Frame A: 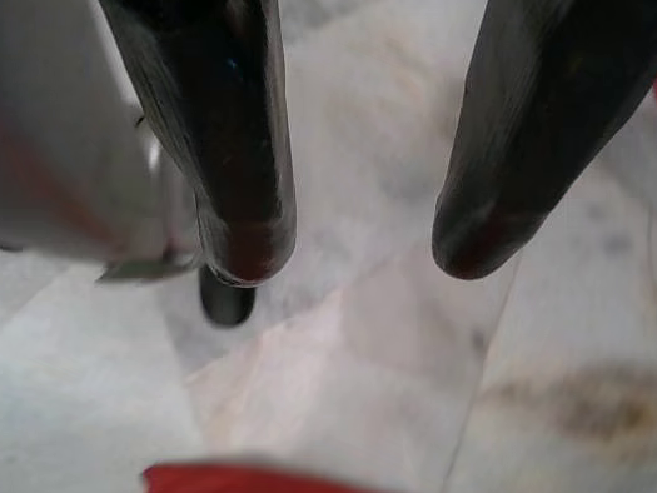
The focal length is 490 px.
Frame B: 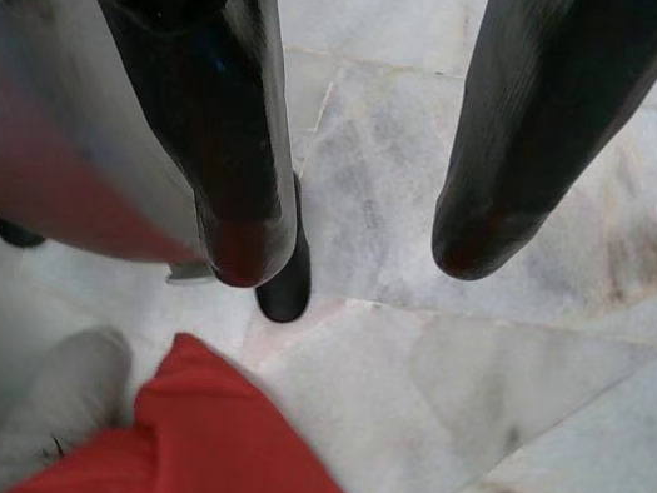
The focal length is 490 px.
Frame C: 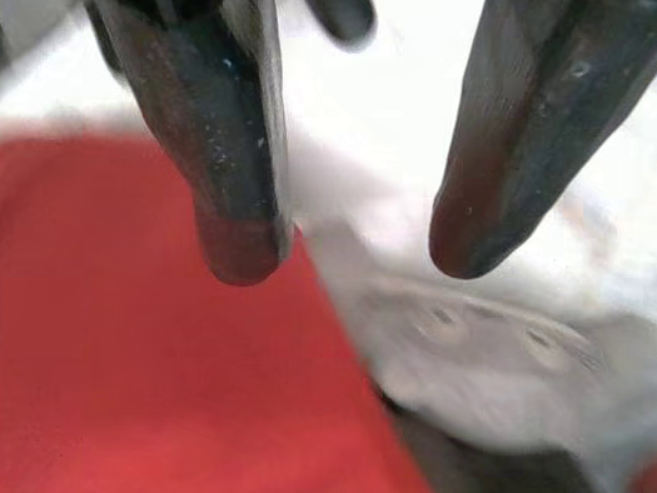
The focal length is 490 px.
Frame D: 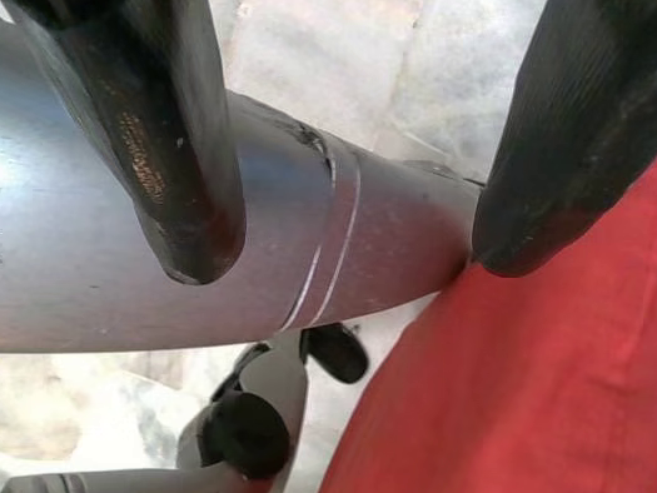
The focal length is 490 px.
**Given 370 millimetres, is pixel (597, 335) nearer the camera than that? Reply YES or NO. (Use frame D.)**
YES

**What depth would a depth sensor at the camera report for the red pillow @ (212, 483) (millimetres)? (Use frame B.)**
404 millimetres

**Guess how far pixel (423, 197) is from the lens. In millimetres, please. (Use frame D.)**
211 millimetres

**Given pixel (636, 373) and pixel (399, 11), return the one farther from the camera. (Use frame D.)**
pixel (399, 11)

